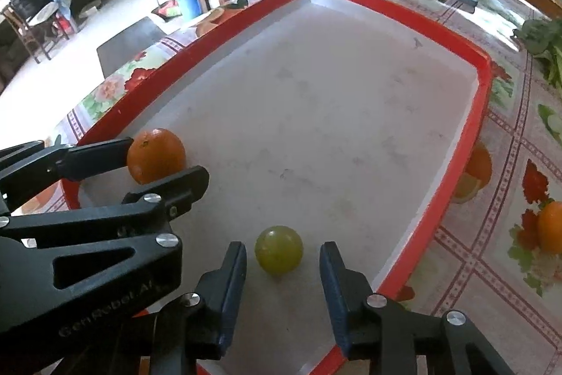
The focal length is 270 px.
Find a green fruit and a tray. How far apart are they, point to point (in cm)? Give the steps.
Green fruit: at (278, 249), depth ≈ 11.7 cm
Tray: at (475, 108), depth ≈ 14.5 cm
Offset across the image ≈ 15.8 cm
Depth offset = 14.5 - 11.7 = 2.8 cm
Straight-line distance = √(offset across the image² + depth offset²) = √(15.8² + 2.8²) = 16.0 cm
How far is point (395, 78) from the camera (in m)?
0.18
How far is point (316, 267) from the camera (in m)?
0.13
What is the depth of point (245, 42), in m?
0.22
